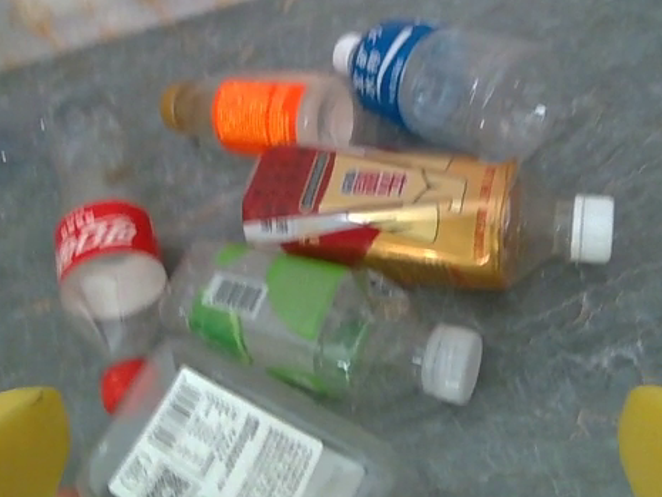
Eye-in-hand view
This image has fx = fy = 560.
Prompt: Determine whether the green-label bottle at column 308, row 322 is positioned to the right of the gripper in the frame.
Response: No.

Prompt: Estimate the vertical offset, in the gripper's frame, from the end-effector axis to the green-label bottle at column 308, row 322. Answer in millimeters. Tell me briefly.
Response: Move the gripper 87 millimeters down.

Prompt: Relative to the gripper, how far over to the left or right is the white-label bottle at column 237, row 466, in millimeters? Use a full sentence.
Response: I need to move sideways to line up with the white-label bottle at column 237, row 466, and the move is 44 millimeters to the left.

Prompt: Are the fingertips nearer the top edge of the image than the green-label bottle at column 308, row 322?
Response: No.

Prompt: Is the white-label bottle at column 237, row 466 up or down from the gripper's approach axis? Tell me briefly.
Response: Go down.

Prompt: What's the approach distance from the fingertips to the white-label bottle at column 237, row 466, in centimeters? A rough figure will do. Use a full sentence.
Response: The gripper's remaining advance to be level with the white-label bottle at column 237, row 466 is 9 centimeters.

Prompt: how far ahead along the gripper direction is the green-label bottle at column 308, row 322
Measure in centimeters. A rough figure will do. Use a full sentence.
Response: Measured along the approach axis, the fingertips are short of the green-label bottle at column 308, row 322 by 14 centimeters.

